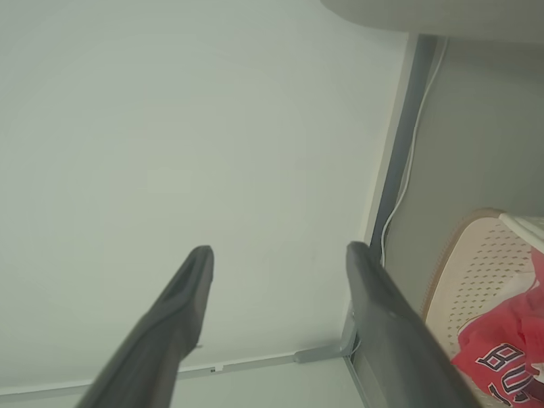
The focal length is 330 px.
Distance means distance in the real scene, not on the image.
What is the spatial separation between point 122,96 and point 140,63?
70mm

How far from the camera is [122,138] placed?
66.4 cm

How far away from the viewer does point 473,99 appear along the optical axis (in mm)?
602

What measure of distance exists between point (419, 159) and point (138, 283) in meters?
0.73

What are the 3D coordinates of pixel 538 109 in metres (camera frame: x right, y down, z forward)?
(0.387, -0.137, 0.478)

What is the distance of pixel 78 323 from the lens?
0.83 meters

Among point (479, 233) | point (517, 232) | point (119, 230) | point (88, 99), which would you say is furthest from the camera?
point (119, 230)

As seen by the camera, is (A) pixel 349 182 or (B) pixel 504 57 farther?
(A) pixel 349 182

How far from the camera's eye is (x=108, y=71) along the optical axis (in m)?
0.61

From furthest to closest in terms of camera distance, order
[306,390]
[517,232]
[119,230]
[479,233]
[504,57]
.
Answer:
[306,390], [119,230], [504,57], [479,233], [517,232]

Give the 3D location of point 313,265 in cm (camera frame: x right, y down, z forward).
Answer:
(11.4, 16.9, 91.4)

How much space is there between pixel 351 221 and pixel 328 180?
144 millimetres

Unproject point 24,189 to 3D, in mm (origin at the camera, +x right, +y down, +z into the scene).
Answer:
(-496, -29, 668)

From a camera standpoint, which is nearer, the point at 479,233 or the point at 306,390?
the point at 479,233

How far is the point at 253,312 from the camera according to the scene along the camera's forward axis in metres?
0.94

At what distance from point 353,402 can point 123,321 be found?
706 millimetres

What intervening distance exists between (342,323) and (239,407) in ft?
1.30

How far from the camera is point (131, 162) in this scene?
27.09 inches

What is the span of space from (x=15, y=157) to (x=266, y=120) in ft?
1.61

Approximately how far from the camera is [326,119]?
73.9 cm

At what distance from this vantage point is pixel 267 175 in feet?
2.51

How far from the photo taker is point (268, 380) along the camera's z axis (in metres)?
1.02

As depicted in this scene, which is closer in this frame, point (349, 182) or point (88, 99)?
point (88, 99)
